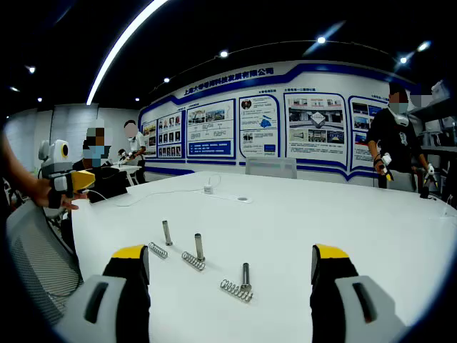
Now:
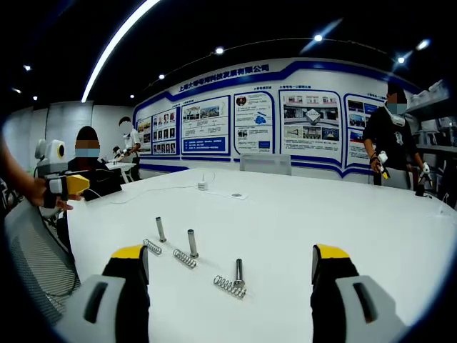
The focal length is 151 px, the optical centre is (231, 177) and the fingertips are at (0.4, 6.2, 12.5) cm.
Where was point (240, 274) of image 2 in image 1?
[247, 278]
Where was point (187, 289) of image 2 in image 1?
[194, 292]
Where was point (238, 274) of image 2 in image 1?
[245, 278]
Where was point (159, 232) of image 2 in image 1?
[165, 236]
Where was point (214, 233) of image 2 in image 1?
[220, 237]
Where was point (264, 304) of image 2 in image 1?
[269, 307]
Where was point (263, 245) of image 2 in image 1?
[268, 249]
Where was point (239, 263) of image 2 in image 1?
[246, 267]
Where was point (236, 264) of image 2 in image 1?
[243, 268]
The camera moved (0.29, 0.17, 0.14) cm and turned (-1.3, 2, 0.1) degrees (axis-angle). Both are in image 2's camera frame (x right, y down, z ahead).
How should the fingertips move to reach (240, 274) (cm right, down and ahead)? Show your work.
Match in image 1: (247, 278)
Lens distortion: too large to triangulate
Depth by eye ≈ 19.7 cm
Right of the camera ≈ 1.4 cm
Down from the camera ≈ 14.9 cm
Offset = (right, down, depth) - fingertips = (1.4, 14.9, 19.7) - (0.4, 6.2, 12.5) = (1.0, 8.7, 7.2) cm
If I closed now, would that point be between the fingertips? no
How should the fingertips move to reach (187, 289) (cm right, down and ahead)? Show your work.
Match in image 1: (194, 292)
Lens distortion: too large to triangulate
Depth by eye ≈ 17.2 cm
Right of the camera ≈ -6.5 cm
Down from the camera ≈ 16.7 cm
Offset = (right, down, depth) - fingertips = (-6.5, 16.7, 17.2) - (0.4, 6.2, 12.5) = (-6.9, 10.5, 4.7) cm
If I closed now, would that point be between the fingertips? no
